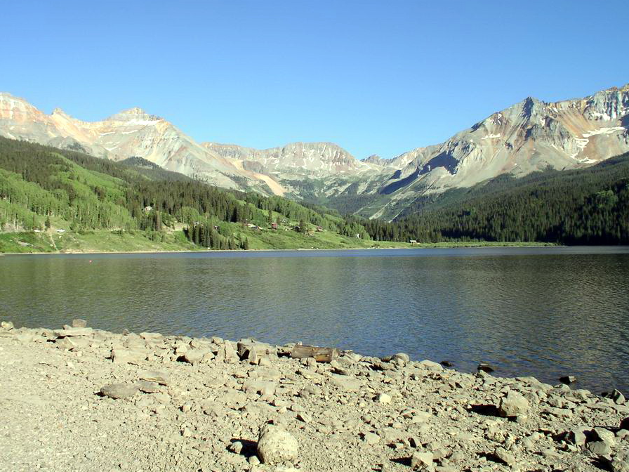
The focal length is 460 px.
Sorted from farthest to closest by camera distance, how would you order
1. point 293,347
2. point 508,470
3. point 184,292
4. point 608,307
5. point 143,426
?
point 184,292
point 608,307
point 293,347
point 143,426
point 508,470

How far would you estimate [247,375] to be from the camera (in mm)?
25198

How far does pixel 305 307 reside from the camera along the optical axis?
58.1m

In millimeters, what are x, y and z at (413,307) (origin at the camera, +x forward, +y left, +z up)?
(56163, -11966, -8705)

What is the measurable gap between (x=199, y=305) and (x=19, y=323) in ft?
63.9

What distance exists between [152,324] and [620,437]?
133 feet

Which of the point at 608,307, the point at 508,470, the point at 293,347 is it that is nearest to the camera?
the point at 508,470

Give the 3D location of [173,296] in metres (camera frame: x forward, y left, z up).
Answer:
(68.24, 20.66, -8.84)

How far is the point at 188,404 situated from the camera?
1961 cm

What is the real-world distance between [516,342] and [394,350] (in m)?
10.4

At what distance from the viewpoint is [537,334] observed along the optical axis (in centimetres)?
4061

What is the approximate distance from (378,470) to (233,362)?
15660 mm

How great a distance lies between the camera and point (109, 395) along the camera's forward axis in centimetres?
2060

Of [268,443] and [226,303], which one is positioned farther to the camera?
[226,303]

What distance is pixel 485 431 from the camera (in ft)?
59.1

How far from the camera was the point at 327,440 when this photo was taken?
16650mm

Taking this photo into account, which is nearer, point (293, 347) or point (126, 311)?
point (293, 347)

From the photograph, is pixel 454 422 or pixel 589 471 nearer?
pixel 589 471

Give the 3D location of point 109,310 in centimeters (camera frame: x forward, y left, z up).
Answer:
(5545, 2439, -894)

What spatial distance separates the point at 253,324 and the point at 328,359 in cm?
1862

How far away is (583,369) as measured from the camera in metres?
30.4

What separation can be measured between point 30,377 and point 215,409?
36.5ft

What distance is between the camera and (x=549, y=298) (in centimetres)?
6250
